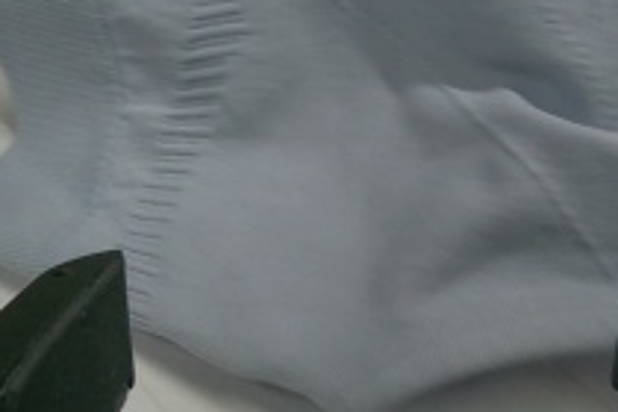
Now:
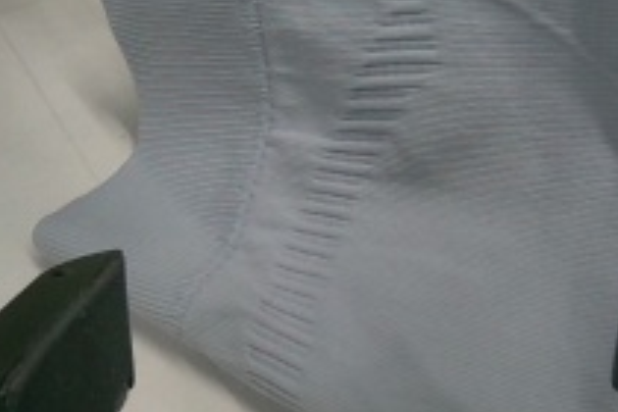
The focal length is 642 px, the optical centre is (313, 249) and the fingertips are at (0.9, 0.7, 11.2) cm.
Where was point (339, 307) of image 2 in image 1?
[181, 242]
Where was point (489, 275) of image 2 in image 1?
[303, 202]
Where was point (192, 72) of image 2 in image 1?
[52, 62]
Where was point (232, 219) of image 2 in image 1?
[94, 184]
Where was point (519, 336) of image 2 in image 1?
[326, 246]
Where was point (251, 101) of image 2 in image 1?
[103, 83]
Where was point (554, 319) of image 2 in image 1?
[352, 228]
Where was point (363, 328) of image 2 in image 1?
[200, 255]
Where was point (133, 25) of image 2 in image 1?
out of view
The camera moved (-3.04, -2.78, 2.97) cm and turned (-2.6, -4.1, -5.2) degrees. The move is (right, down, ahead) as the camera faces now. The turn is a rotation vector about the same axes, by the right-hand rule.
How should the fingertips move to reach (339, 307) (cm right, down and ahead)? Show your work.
Same point in image 1: (181, 242)
Lens distortion: small
Corrected for the turn = (181, 242) rotated by (2.6, 4.1, 5.2) degrees = (230, 203)
Shift in x = 230 - 339 = -109 px
Pixels from centre = 230 - 313 = -83 px
Depth = (focal length * move right - pixels from centre * move ahead) / shift = (642 * (-3.04) - (-83) * 2.97) / (-109) = (-1951.68 - (-246.51)) / (-109) = -1705.17 / (-109) = 15.6 cm
Right of the camera = (x - centre x) * depth / focal length = (339 - 313) * 15.6 / 642 = 0.6 cm
Down from the camera = (y - centre y) * depth / focal length = (307 - 249) * 15.6 / 642 = 1.4 cm
Offset = (right, down, depth) - fingertips = (0.6, 1.4, 15.6) - (0.9, 0.7, 11.2) = (-0.3, 0.7, 4.4) cm
Is that point where the fingertips would close? no
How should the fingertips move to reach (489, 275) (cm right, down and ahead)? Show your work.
Same point in image 1: (303, 202)
Lens distortion: small
Corrected for the turn = (303, 202) rotated by (2.6, 4.1, 5.2) degrees = (355, 174)
Shift in x = 355 - 489 = -134 px
Pixels from centre = 355 - 313 = 42 px
Depth = (focal length * move right - pixels from centre * move ahead) / shift = (642 * (-3.04) - 42 * 2.97) / (-134) = (-1951.68 - 124.74) / (-134) = -2076.42 / (-134) = 15.5 cm
Right of the camera = (x - centre x) * depth / focal length = (489 - 313) * 15.5 / 642 = 4.2 cm
Down from the camera = (y - centre y) * depth / focal length = (275 - 249) * 15.5 / 642 = 0.6 cm
Offset = (right, down, depth) - fingertips = (4.2, 0.6, 15.5) - (0.9, 0.7, 11.2) = (3.3, -0.1, 4.3) cm
Is that point where the fingertips would close? no
